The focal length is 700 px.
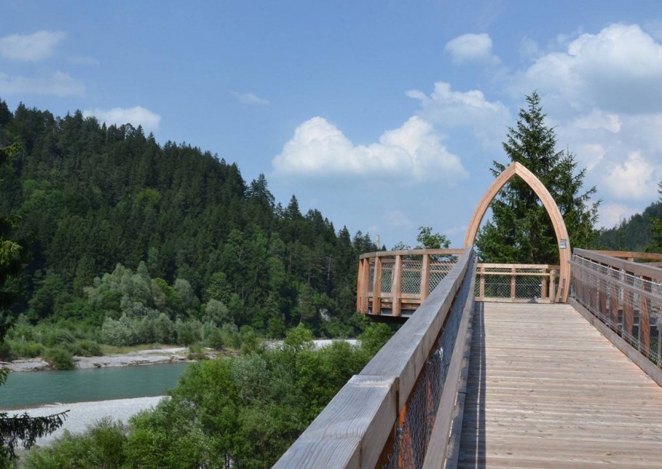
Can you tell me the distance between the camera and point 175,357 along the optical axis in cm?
7511

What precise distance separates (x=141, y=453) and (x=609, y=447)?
3171 cm

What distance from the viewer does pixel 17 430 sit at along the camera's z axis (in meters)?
17.6

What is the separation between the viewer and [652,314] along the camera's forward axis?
7673 millimetres

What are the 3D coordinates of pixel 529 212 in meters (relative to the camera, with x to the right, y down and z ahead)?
(7.58, -0.84, 26.80)

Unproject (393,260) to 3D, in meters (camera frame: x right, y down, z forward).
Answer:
(1.38, 0.57, 15.43)

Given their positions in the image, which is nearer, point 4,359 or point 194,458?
point 194,458

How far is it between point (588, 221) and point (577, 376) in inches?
861

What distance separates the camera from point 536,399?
6242mm

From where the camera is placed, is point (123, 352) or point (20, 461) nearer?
point (20, 461)

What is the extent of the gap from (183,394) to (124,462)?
4.42 metres

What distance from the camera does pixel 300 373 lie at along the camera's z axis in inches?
1589

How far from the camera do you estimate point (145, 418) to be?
34.4 m

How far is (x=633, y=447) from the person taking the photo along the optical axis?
15.8ft

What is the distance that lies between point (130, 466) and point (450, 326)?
32.3 m

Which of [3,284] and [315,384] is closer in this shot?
[3,284]

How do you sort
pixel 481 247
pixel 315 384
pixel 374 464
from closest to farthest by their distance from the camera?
pixel 374 464
pixel 481 247
pixel 315 384

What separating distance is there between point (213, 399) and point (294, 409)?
14.5 feet

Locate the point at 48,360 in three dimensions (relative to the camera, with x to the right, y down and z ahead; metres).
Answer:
(-27.82, 12.38, 68.74)

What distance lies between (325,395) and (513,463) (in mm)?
36413

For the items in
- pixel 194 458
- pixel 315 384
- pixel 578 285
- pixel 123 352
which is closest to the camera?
pixel 578 285

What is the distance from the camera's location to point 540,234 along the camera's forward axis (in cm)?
2685

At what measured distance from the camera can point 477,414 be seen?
18.6ft
